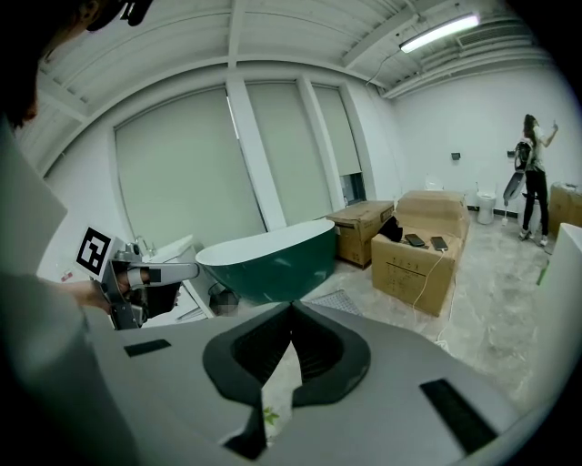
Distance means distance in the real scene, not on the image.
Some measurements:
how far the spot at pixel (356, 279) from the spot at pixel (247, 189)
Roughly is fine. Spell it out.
One hundred fifty-one centimetres.
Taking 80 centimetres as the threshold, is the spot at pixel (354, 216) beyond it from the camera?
Yes.
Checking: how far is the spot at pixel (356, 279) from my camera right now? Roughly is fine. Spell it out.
One hundred nineteen centimetres.
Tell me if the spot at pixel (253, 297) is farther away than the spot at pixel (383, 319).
Yes.
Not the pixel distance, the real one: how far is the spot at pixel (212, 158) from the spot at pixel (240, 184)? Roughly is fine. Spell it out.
Forty-four centimetres.
